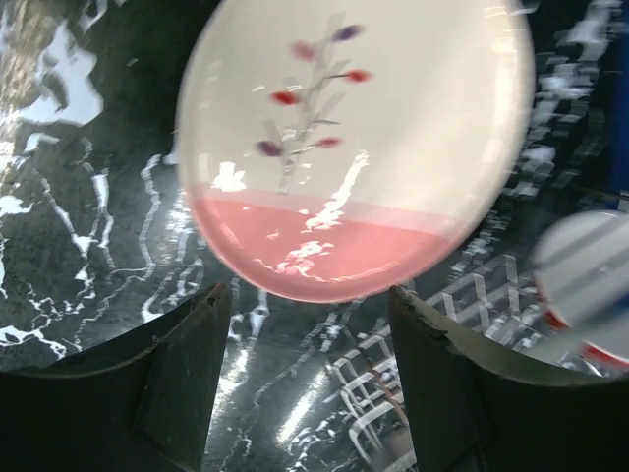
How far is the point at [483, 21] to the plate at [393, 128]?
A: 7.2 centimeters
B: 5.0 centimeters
A
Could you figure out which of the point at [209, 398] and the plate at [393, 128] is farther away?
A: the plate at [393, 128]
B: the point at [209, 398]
A
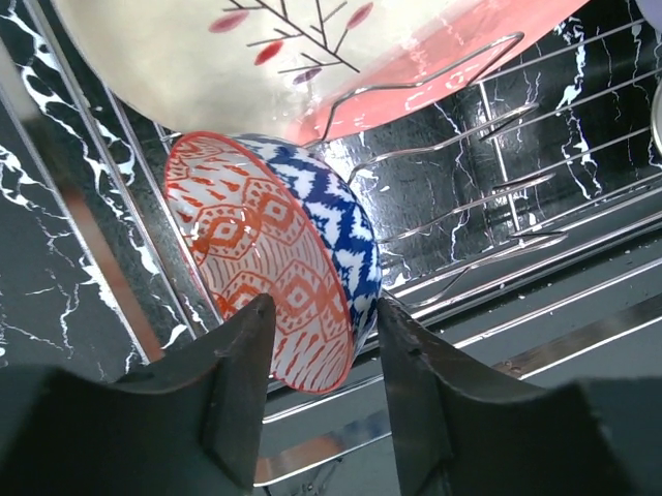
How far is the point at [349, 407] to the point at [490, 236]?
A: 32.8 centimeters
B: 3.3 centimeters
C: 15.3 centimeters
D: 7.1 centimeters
C
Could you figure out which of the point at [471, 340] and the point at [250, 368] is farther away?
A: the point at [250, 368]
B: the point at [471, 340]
B
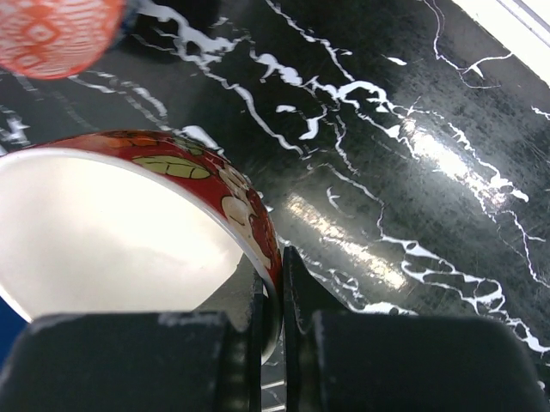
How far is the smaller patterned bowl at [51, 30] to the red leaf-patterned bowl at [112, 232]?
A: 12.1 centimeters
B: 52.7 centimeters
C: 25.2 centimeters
A
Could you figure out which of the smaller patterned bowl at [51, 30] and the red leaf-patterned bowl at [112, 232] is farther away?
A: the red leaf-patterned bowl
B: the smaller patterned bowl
B
